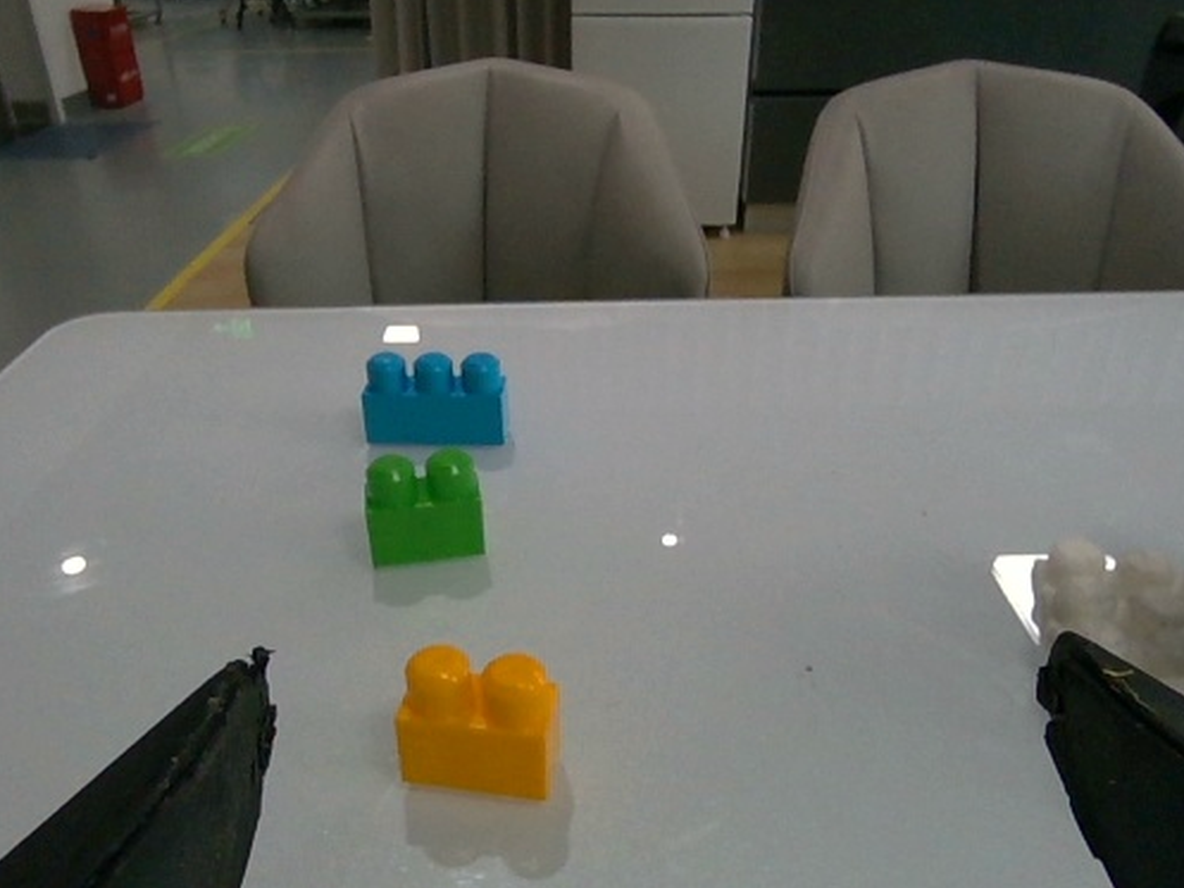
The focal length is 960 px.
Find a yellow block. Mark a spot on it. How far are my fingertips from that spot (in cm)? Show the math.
Where the fingertips would meet: at (629, 645), depth ≈ 10.2 cm
Yellow block: at (477, 724), depth ≈ 38.2 cm
Forward = object depth − fingertip depth = 38.2 − 10.2 = 28.0 cm
Right of the fingertips ≈ -3.6 cm
Down from the fingertips ≈ 9.1 cm
Total distance = √(forward² + right² + down²) = √(28.0² + (-3.6)² + 9.1²) = 29.7 cm
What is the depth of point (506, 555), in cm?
54.7
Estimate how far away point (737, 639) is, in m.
0.483
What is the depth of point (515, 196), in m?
1.040
